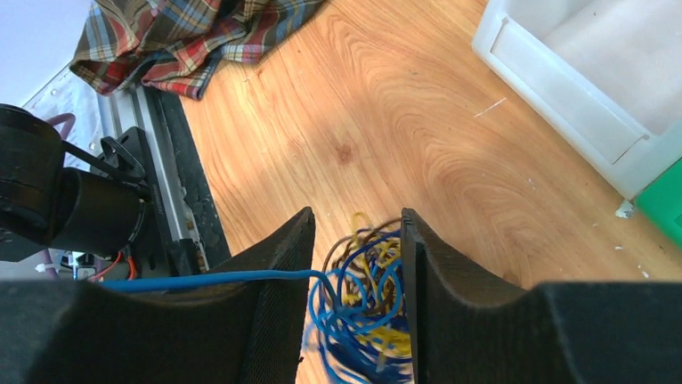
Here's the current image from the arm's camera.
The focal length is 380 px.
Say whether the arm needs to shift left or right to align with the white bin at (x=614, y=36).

right

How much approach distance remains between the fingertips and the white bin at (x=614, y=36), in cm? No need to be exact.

roughly 12 cm

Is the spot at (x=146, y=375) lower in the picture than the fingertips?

yes

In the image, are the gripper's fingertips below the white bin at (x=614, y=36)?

yes

